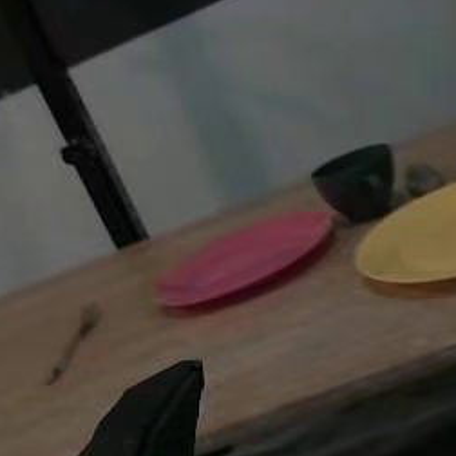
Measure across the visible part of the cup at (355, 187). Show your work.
Physical size ≈ 7.3 cm
Edge pixels: (322, 198), (393, 175)
Size in pixels = sqrt((393 - 322)^2 + (198 - 175)^2) = 75 px
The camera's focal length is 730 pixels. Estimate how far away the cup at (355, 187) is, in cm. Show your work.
Distance = focal length * physical size / size in pixels = 730 * 7.3 / 75 = 71.1 cm
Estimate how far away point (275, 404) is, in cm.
47.5
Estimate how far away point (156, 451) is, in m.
0.084
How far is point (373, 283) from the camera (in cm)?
59.4
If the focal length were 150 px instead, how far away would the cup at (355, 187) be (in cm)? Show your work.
Distance = focal length * physical size / size in pixels = 150 * 7.3 / 75 = 14.6 cm
